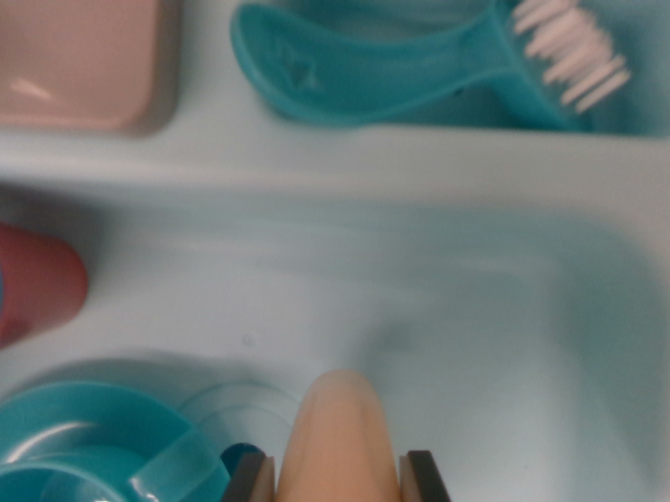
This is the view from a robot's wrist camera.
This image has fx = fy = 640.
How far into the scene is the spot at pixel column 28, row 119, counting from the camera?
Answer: approx. 12.8 cm
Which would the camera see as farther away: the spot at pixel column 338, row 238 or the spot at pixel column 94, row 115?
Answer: the spot at pixel column 338, row 238
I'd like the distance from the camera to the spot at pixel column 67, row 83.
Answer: approx. 12.7 cm
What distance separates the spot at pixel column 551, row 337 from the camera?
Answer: approx. 19.8 cm
